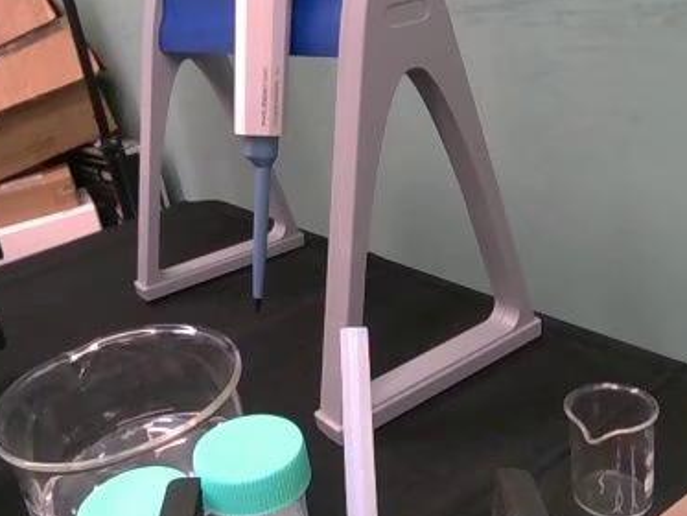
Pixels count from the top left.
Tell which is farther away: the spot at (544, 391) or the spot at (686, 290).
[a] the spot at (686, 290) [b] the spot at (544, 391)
a
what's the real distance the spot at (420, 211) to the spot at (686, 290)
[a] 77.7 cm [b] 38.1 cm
b
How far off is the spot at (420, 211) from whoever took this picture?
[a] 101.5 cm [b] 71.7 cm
a
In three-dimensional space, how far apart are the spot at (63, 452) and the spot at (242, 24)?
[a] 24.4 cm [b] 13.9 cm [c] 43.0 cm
a
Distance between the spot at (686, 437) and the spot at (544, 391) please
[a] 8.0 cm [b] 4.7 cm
a
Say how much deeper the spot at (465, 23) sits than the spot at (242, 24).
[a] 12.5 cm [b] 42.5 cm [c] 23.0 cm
b
